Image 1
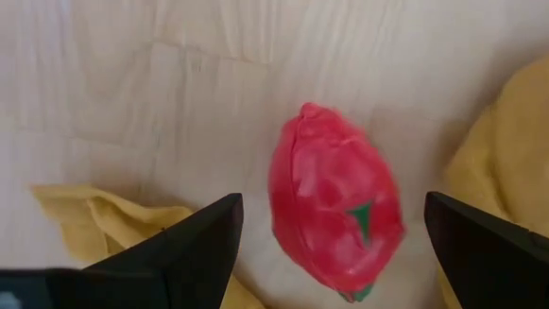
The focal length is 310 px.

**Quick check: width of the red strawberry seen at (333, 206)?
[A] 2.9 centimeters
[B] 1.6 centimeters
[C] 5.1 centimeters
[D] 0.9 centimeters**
[C]

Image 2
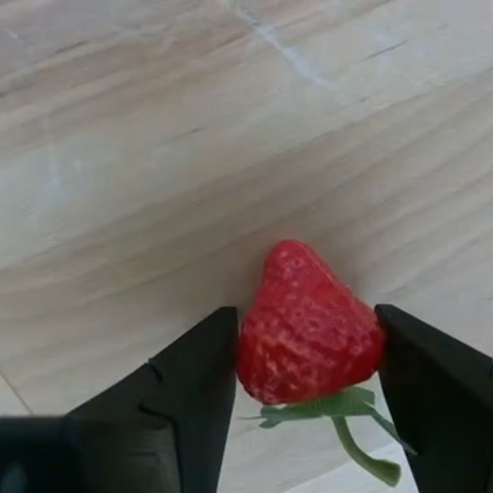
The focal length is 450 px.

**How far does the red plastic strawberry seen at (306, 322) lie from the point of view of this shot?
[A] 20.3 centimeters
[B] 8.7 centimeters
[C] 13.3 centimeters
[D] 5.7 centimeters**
[B]

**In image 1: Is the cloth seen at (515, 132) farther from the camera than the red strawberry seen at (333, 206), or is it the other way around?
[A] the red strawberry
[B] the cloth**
[B]

